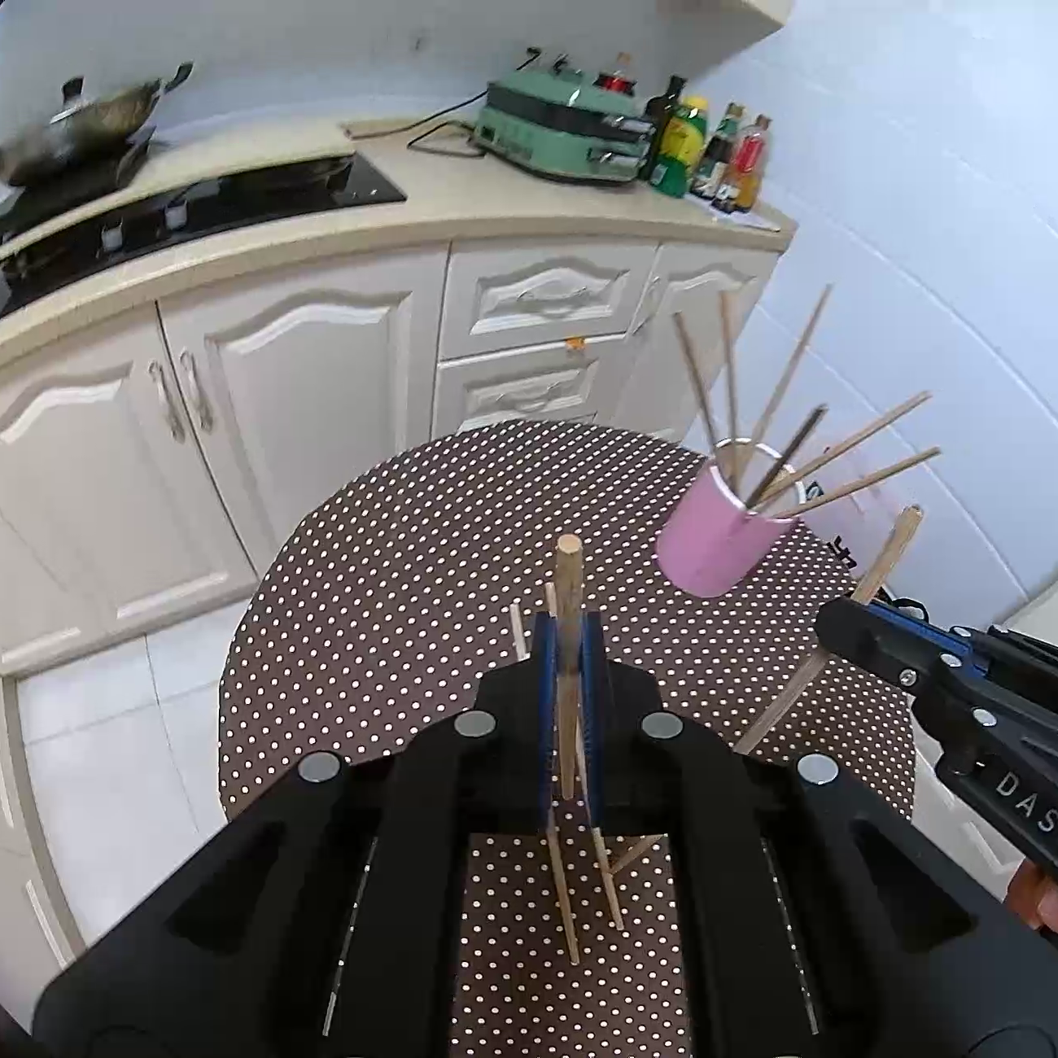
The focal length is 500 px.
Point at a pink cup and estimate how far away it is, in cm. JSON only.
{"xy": [711, 541], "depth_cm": 34.7}
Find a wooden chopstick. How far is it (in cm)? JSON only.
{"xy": [815, 465], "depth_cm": 33.8}
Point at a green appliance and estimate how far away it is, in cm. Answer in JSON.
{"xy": [562, 126], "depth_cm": 66.9}
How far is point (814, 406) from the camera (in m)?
1.074
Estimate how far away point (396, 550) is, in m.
0.354
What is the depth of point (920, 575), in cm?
94.0
